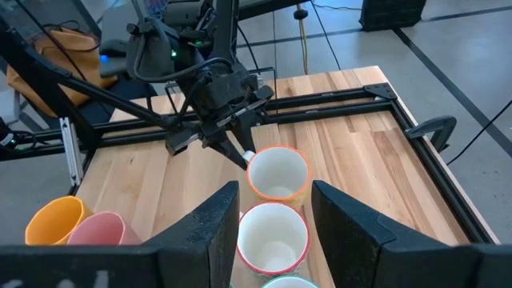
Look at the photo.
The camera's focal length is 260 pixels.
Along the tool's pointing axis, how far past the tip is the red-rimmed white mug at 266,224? 182 mm
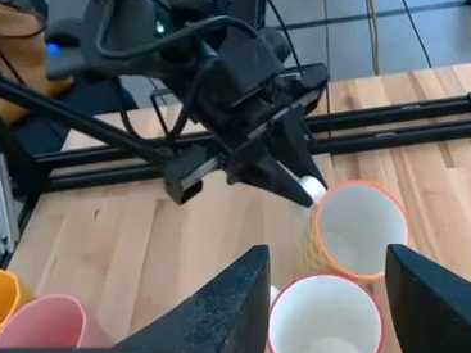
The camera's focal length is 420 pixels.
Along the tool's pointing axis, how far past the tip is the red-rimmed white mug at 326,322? 196 mm
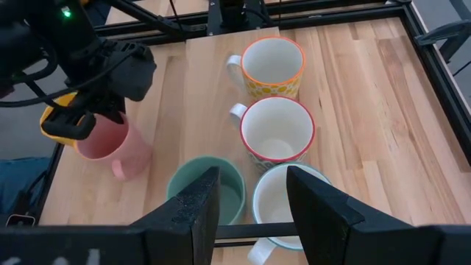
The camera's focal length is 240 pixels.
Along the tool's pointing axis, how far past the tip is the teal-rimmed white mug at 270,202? 107 mm
